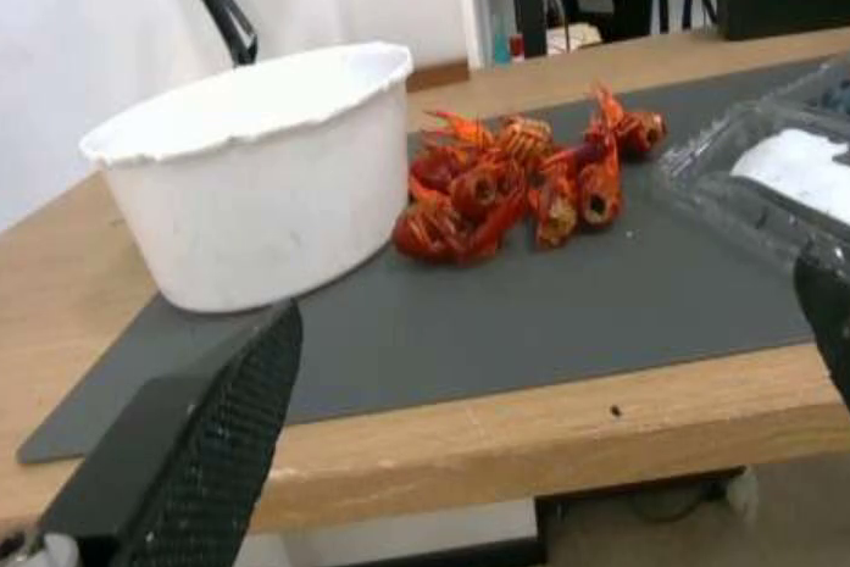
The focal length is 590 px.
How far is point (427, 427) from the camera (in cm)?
26.8
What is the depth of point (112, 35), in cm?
83.6
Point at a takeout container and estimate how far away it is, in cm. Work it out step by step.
Location: (257, 176)
Edge pixels: (127, 222), (406, 141)
Apparent size = √((406 − 127)² + (222 − 141)²) = 291 px
Physical size ≈ 17.9 cm
Distance from the camera = focal length × physical size / apparent size = 590 × 17.9 / 291 = 36.3 cm
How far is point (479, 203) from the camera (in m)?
0.378
